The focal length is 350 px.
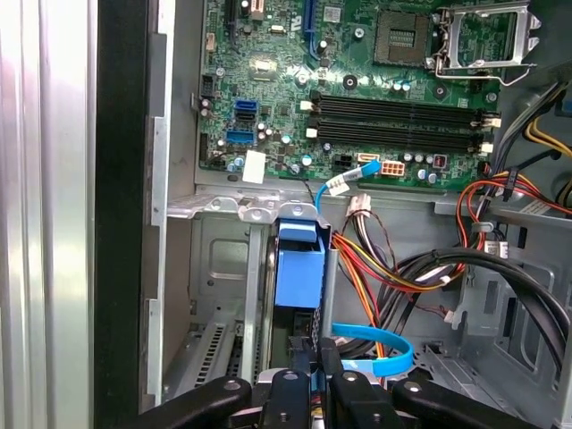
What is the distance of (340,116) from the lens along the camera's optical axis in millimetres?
287

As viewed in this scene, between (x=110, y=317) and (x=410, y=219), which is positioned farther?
(x=410, y=219)

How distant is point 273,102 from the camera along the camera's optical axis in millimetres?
290

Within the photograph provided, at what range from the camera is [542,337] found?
22.4cm

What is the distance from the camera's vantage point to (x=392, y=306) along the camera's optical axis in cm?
27.0

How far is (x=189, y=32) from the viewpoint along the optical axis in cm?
24.9

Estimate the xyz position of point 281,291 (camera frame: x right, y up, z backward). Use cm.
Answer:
(-0.2, -3.4, -16.4)

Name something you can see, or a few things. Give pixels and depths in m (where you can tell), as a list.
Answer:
- disk [297, 268]: 0.163 m
- flat blue data cable [399, 362]

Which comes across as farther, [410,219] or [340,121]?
[410,219]

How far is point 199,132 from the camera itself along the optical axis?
0.293 meters

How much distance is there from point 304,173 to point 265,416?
0.229 meters

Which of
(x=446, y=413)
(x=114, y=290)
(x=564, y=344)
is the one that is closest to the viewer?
(x=446, y=413)

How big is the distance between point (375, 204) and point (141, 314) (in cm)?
22.2

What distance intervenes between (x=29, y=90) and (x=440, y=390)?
368mm

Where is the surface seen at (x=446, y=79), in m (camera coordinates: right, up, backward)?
(0.133, 0.115, -0.290)

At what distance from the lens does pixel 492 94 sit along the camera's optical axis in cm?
29.0

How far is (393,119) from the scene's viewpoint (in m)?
0.289

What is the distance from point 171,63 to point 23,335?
32.3cm
